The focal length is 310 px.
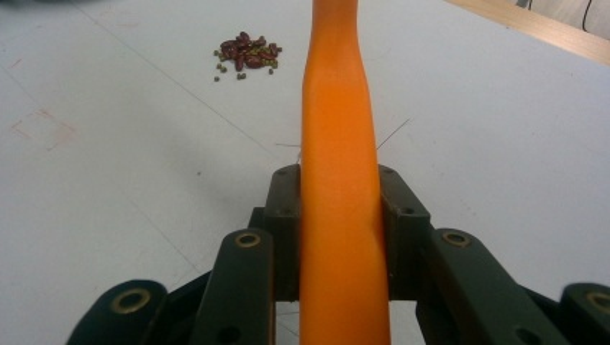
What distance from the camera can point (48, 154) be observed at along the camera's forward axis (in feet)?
0.74

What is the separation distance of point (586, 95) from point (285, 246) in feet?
1.14

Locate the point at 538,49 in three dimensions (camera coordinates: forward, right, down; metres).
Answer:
(0.323, 0.244, -0.128)

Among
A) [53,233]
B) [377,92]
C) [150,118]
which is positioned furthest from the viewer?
[377,92]

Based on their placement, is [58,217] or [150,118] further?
[150,118]

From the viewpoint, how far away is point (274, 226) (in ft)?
0.25

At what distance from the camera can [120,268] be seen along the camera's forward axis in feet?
0.61

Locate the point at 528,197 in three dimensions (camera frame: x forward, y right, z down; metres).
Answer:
(0.224, 0.162, 0.018)

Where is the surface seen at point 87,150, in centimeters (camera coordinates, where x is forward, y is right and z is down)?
(23.0, -16.1, -1.6)

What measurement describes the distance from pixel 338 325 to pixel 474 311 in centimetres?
3.2

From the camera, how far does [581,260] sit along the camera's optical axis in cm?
20.0

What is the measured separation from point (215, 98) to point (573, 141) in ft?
0.98

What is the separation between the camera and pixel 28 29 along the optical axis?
0.30m

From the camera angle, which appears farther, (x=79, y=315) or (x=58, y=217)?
(x=58, y=217)

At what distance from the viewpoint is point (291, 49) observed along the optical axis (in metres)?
0.30

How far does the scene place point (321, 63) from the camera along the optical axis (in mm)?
122

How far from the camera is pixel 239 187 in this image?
219 millimetres

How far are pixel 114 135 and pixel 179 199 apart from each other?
81 millimetres

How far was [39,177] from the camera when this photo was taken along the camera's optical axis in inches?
8.50

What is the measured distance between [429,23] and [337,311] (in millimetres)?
356

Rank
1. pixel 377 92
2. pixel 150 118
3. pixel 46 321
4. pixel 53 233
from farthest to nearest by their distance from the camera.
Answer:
pixel 377 92, pixel 150 118, pixel 53 233, pixel 46 321
